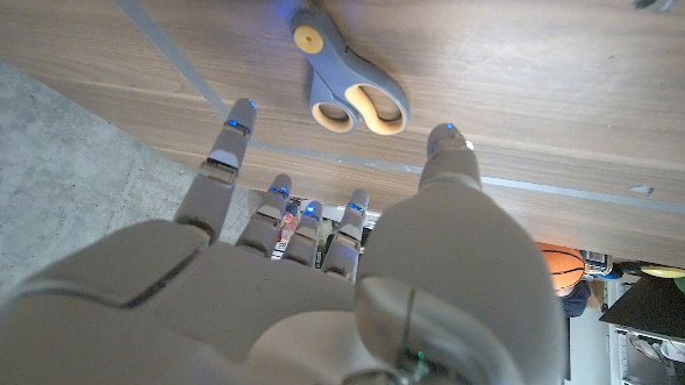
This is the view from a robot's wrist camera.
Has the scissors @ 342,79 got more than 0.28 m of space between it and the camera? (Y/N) N
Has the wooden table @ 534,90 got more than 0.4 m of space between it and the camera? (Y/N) N
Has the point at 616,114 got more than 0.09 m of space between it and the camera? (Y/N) Y
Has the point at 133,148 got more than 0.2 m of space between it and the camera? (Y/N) Y
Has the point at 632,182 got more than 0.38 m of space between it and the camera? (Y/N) N
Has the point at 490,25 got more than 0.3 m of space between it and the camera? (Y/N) N
